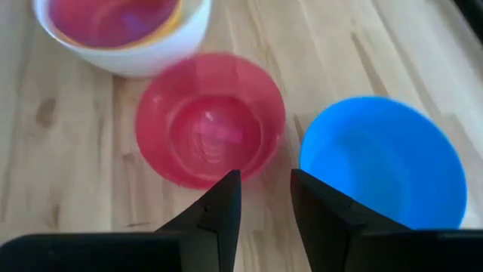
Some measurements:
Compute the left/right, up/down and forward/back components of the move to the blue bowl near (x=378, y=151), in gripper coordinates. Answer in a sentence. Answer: Move 11.2 cm to the right, 3.6 cm down and 11.1 cm forward.
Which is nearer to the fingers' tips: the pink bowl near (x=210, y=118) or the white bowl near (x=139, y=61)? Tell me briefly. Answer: The pink bowl is the nearer one.
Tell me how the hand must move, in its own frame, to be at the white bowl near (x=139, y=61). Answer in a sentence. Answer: It's 10.3 cm to the left, 4.2 cm up and 12.6 cm forward.
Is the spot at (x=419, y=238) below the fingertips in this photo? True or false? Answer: True.
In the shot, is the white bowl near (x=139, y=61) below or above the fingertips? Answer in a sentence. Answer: The white bowl near (x=139, y=61) appears above the fingertips in the shot.
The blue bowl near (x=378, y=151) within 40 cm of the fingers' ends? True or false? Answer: True
